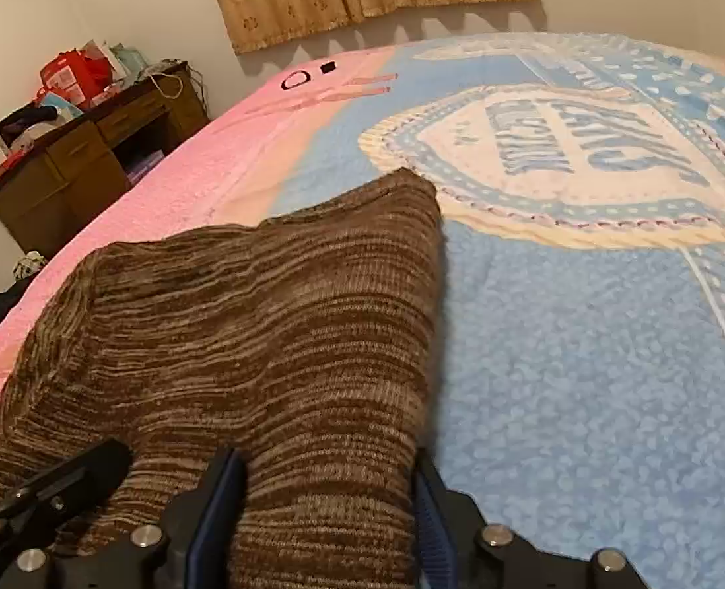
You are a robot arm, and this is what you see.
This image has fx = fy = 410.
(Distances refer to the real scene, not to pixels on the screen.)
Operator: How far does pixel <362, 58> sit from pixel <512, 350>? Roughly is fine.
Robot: 0.93 m.
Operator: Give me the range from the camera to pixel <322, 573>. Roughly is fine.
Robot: 0.07 m.
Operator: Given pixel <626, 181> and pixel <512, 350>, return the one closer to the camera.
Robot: Pixel <512, 350>.
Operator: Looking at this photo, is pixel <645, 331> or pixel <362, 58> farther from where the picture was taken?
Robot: Pixel <362, 58>.
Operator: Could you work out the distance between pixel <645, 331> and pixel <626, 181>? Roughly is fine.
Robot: 0.13 m.
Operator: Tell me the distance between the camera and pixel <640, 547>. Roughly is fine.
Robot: 0.07 m.
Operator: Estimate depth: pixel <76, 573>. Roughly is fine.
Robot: 0.05 m.
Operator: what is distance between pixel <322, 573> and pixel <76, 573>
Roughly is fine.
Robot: 0.05 m.
